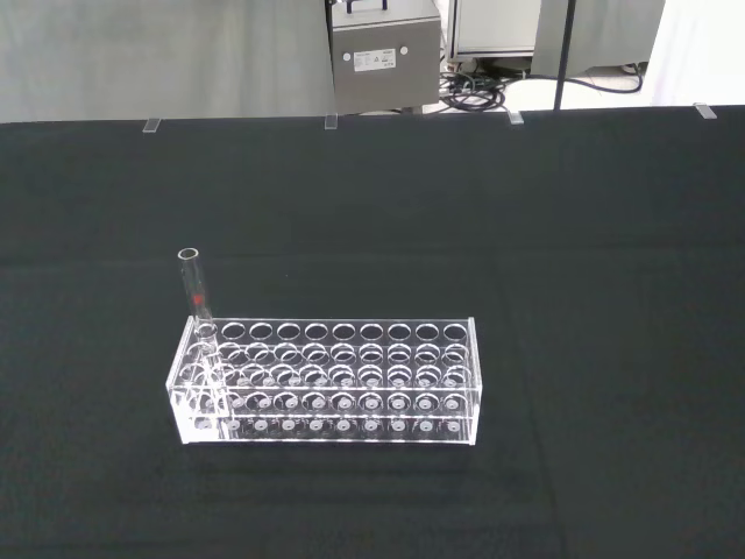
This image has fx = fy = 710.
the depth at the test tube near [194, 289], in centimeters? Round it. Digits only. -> 59
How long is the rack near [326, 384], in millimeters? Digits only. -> 254
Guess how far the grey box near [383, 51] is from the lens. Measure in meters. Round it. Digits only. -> 2.20
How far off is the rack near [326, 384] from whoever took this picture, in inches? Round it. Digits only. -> 25
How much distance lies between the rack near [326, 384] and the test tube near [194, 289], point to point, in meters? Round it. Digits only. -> 0.14
